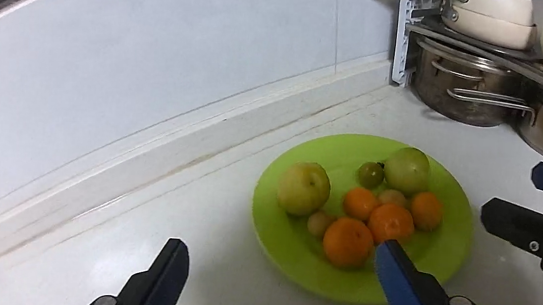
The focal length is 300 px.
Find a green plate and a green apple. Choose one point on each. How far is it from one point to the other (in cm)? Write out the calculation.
Green plate: pixel (438, 252), depth: about 23.9 cm
Green apple: pixel (303, 185), depth: about 26.8 cm
Gap across the image: about 13.6 cm
Depth gap = 26.8 - 23.9 = 2.9 cm
Straight-line distance = sqrt(gap across the image^2 + depth gap^2) = sqrt(13.6^2 + 2.9^2) = 13.9 cm
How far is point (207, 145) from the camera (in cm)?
37.6
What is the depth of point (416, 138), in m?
0.40
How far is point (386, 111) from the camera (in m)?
0.46
